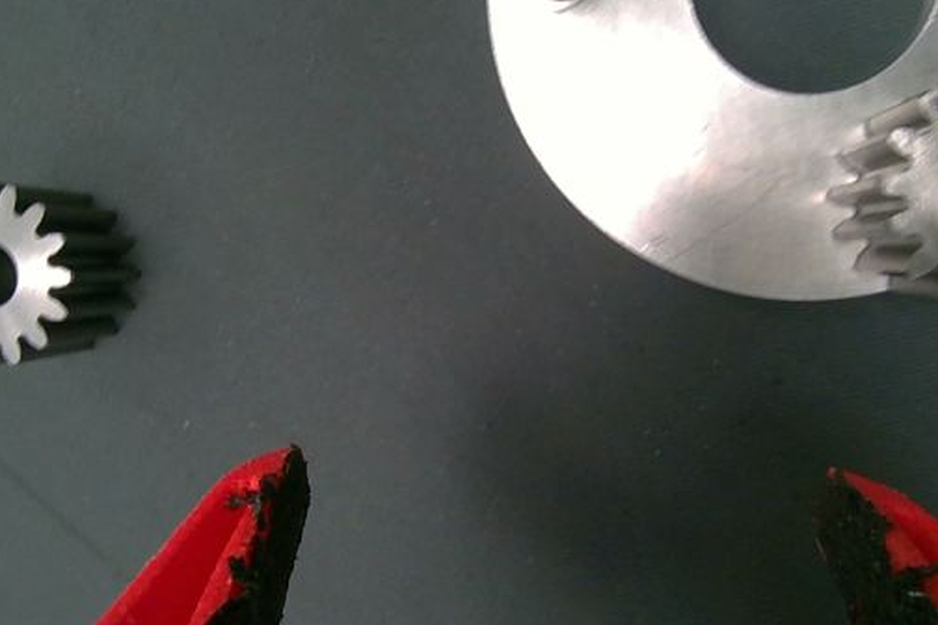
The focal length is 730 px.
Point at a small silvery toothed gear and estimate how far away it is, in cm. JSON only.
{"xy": [26, 276], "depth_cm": 15.8}
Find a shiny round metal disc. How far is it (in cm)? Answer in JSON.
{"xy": [704, 168], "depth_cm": 15.3}
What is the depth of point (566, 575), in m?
0.169
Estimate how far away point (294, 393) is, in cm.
17.5
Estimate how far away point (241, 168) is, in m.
0.173
